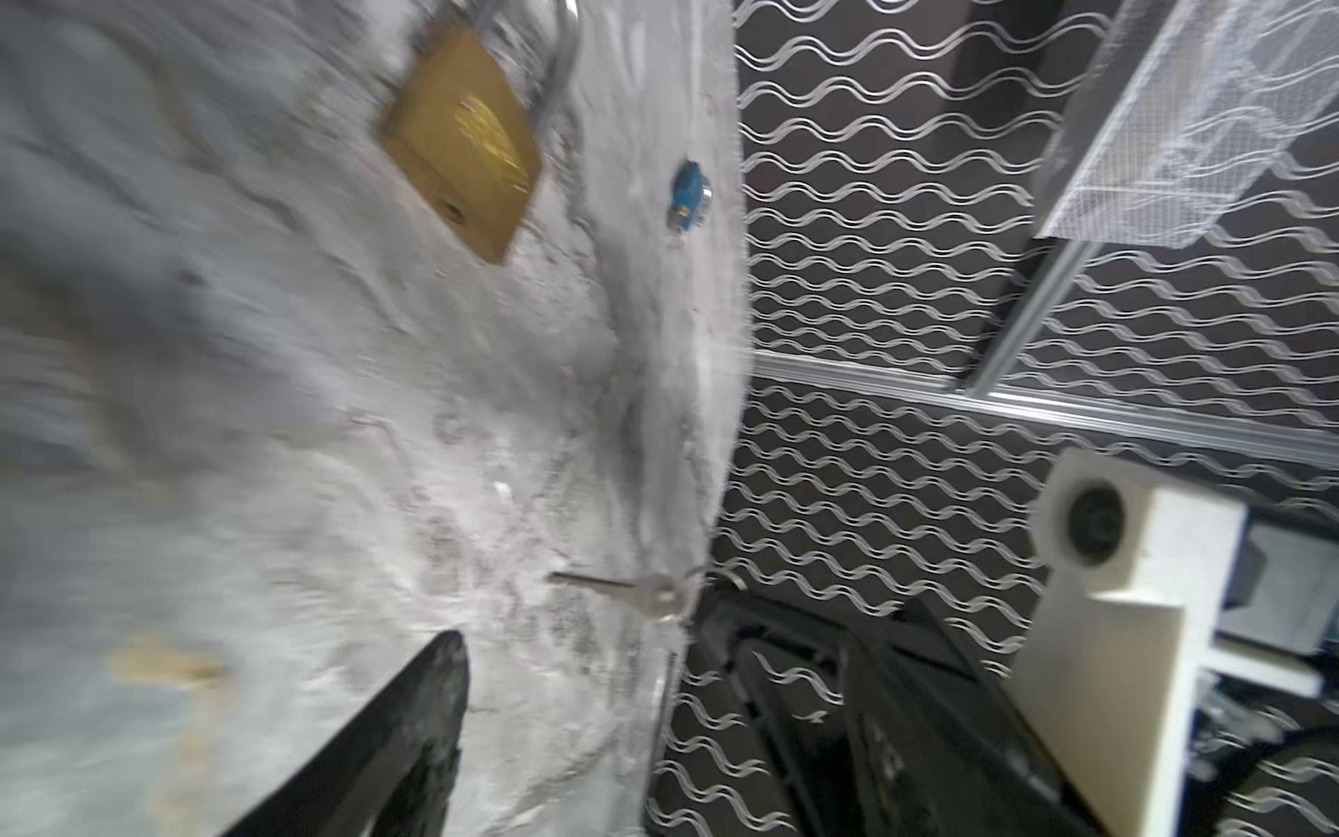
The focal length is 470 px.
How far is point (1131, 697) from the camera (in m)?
0.113
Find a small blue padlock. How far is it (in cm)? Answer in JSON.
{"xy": [687, 189], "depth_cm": 36.4}
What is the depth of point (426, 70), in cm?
13.7
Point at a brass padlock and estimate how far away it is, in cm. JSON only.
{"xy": [463, 153], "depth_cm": 14.9}
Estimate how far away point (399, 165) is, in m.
0.142
